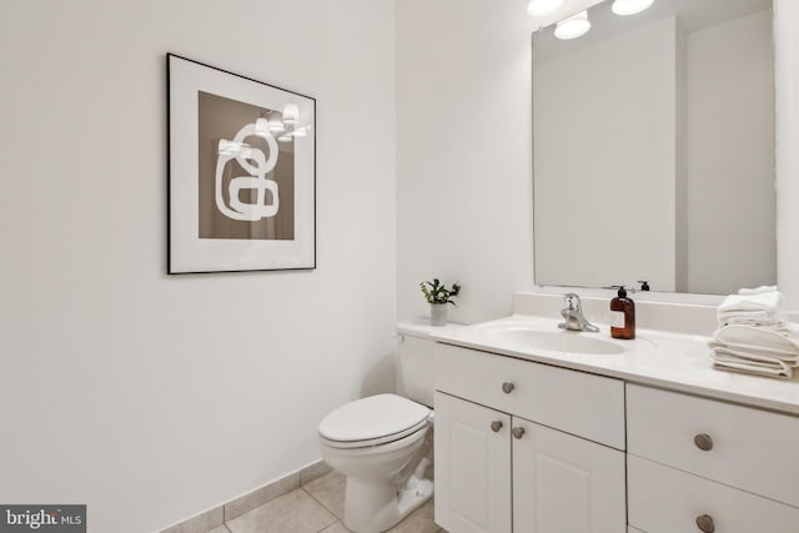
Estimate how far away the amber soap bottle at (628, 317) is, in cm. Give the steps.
Edges: (622, 286), (622, 339)
Real span ≈ 17.3 cm
Span in the image = 339 - 286 = 53 px
Focal length ≈ 390 px
Distance from the camera = focal length · real span / span in the image = 390 · 17.3 / 53 = 127.3 cm
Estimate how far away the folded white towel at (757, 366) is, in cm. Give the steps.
Edges: (712, 363), (793, 371)
Real span ≈ 18.4 cm
Span in the image = √((793 - 712)² + (371 - 363)²) = 81 px
Distance from the camera = focal length · real span / span in the image = 390 · 18.4 / 81 = 88.6 cm
